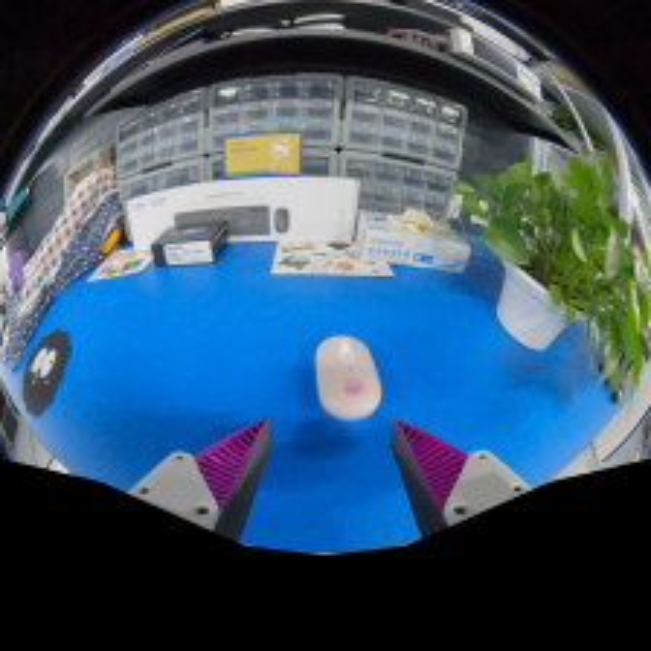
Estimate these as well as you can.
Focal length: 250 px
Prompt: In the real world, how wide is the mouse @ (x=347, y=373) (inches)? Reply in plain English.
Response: The mouse @ (x=347, y=373) has a width of 2.1 inches.

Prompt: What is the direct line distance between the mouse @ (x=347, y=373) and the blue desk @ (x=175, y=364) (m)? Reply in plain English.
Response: The distance of the mouse @ (x=347, y=373) from the blue desk @ (x=175, y=364) is about 0.198 meters.

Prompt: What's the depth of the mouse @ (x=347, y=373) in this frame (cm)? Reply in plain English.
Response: Relative to the camera, the mouse @ (x=347, y=373) sits at a depth of 23.2 centimeters.

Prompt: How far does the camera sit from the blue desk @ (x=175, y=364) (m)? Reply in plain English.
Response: The depth of the blue desk @ (x=175, y=364) is 0.258 meters.

